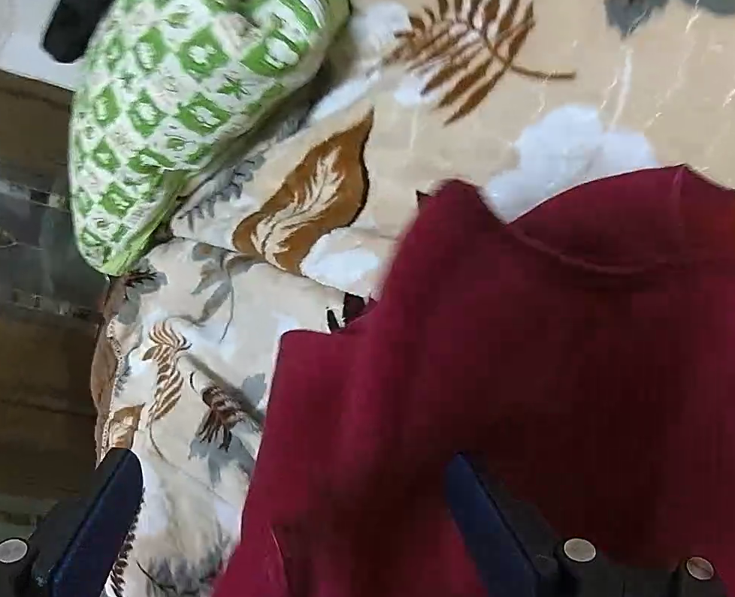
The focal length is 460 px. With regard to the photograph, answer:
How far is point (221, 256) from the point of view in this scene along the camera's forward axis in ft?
1.366

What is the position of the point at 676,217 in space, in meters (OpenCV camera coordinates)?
(0.116, -0.031, 0.143)

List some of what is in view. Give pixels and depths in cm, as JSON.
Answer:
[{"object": "green-and-white checked pillow", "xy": [186, 94], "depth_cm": 33.2}]

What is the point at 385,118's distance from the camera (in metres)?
0.289

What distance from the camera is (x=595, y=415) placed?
0.465 feet

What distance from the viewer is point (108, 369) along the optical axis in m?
0.623

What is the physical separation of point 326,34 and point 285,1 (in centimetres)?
4.1

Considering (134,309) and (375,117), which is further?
(134,309)

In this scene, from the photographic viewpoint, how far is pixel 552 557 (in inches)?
2.83

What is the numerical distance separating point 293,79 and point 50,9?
2.763ft

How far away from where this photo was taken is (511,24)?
232 mm

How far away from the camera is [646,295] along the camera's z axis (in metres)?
0.146

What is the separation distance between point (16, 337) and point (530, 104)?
107.2cm

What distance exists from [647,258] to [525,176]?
0.282 ft

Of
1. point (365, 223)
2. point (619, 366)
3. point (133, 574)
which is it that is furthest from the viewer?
point (133, 574)

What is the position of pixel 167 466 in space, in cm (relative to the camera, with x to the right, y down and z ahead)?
(-18.6, 16.0, 39.2)

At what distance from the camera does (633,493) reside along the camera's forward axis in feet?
0.421

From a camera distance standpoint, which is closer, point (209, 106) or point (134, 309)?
point (209, 106)
